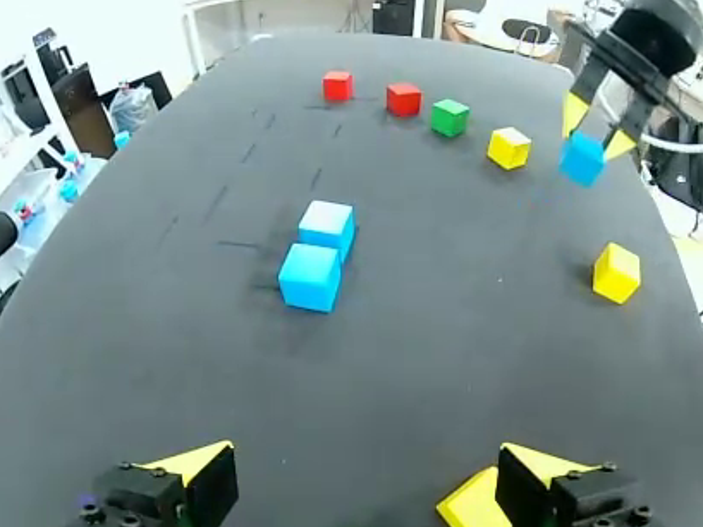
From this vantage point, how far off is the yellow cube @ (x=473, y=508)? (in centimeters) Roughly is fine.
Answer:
13 centimeters.
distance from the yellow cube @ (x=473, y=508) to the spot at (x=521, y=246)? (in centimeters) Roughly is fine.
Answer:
20 centimeters.
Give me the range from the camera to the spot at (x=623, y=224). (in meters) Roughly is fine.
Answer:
0.29 meters.
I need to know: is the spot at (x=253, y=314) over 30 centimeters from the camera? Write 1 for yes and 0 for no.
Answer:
0
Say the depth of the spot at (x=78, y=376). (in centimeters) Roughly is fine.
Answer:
20 centimeters.
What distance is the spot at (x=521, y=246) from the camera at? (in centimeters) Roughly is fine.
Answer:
27 centimeters.
